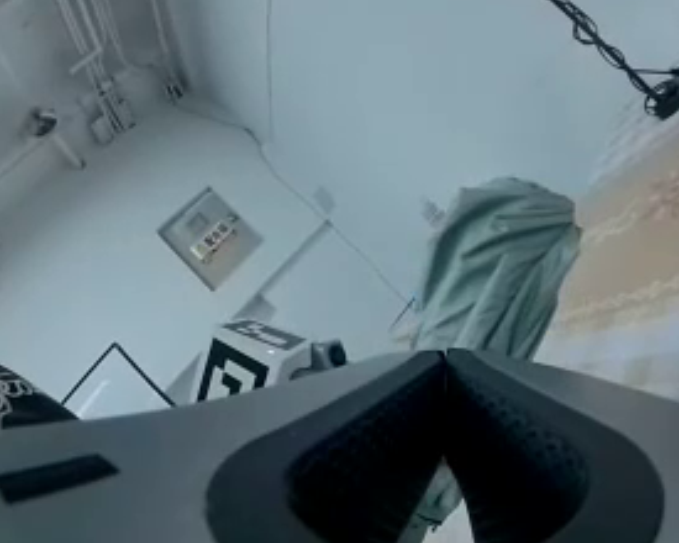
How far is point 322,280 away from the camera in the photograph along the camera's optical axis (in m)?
2.605

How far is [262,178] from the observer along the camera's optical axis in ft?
8.961

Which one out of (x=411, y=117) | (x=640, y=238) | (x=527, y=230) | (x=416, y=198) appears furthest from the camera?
(x=416, y=198)

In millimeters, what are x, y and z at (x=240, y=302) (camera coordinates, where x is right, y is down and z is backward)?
(-629, 204, -2506)

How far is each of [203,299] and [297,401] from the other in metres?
2.534

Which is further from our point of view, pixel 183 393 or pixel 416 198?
pixel 183 393

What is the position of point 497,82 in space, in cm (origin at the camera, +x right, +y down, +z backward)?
(48.2, -58.4, -99.0)

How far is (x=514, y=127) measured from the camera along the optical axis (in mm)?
1081

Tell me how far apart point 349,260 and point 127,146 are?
1.855 m

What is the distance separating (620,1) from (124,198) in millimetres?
2951

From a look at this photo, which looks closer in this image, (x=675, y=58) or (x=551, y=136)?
(x=675, y=58)

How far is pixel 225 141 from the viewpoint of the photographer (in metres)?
2.768

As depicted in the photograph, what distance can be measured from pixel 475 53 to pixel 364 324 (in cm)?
191.6

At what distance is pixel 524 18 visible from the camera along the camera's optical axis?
758 millimetres

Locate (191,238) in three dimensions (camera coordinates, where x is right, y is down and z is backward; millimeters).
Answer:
(-997, -193, -2566)

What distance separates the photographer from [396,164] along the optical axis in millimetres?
1717

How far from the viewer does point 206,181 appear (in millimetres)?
2673

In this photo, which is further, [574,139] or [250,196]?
[250,196]

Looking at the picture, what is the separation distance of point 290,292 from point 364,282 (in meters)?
0.495

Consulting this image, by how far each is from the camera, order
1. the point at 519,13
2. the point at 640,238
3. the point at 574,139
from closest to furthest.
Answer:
the point at 640,238 → the point at 519,13 → the point at 574,139

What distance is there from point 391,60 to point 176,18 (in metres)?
1.823

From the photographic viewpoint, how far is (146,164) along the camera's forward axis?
8.679ft

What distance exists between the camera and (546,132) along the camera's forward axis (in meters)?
1.004
